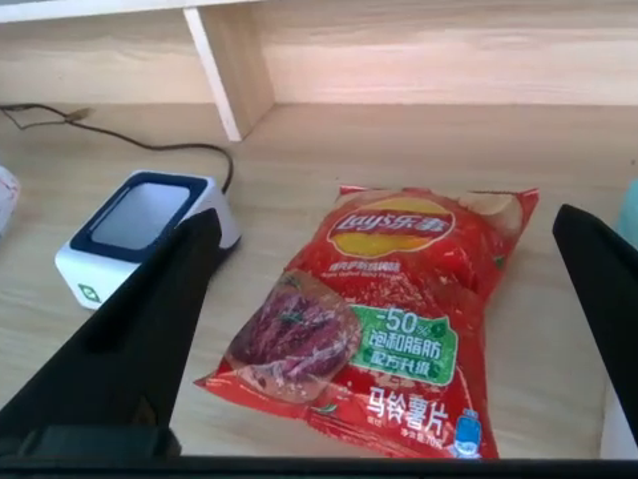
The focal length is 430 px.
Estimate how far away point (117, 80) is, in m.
0.623
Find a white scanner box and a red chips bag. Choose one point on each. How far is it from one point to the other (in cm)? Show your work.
White scanner box: pixel (157, 198), depth ≈ 34.2 cm
Red chips bag: pixel (355, 353), depth ≈ 21.6 cm
Difference in the image plane ≈ 18.1 cm
Depth difference = 34.2 - 21.6 = 12.6 cm
Straight-line distance = sqrt(difference in the image plane^2 + depth difference^2) = sqrt(18.1^2 + 12.6^2) = 22.1 cm
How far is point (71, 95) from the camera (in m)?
0.679
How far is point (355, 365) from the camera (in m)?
0.212
